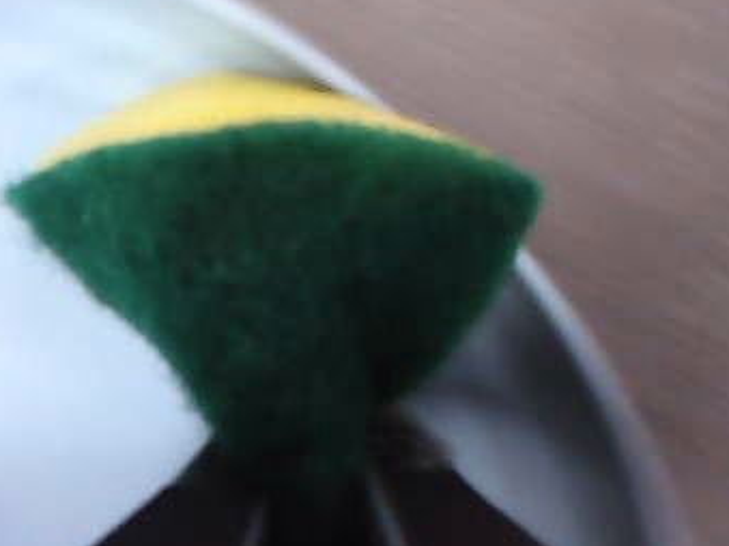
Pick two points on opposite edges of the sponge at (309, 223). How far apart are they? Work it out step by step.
Actual size ≈ 3.8 cm
Edges: (159, 351), (423, 127)
Size in pixels = √((423 - 159)² + (351 - 127)²) = 346 px
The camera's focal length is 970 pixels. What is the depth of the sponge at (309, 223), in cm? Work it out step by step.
Distance = focal length · actual size / size in pixels = 970 · 3.8 / 346 = 10.7 cm
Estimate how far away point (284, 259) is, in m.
0.101
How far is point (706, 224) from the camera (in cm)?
29.3
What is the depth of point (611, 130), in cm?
30.1
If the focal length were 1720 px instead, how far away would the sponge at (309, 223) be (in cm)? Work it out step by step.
Distance = focal length · actual size / size in pixels = 1720 · 3.8 / 346 = 18.9 cm
